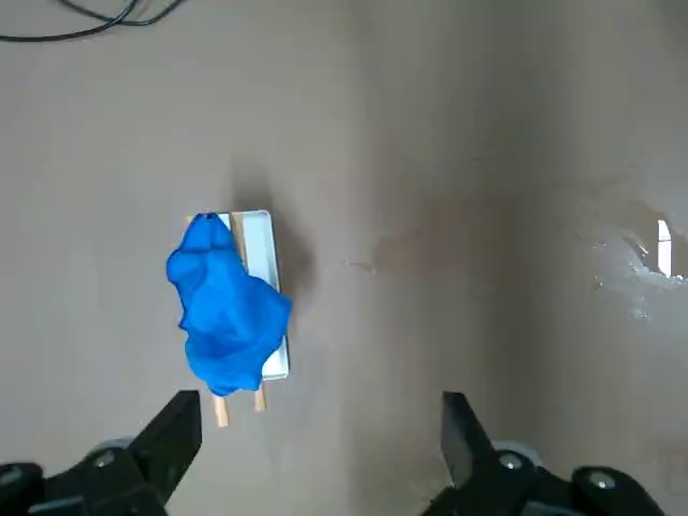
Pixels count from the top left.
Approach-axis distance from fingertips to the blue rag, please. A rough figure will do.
273 mm along the approach axis.
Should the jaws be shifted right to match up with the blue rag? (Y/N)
N
